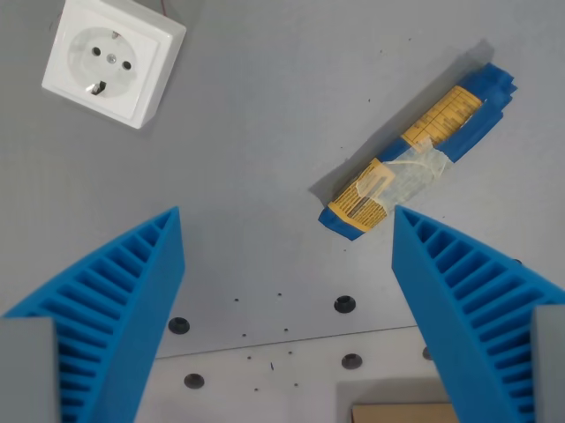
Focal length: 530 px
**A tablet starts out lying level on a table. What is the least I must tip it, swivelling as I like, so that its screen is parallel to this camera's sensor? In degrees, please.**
25

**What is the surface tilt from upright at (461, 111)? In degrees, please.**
57

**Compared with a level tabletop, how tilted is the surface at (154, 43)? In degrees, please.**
9

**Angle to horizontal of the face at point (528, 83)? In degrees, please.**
0

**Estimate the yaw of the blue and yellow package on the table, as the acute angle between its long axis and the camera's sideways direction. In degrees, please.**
45

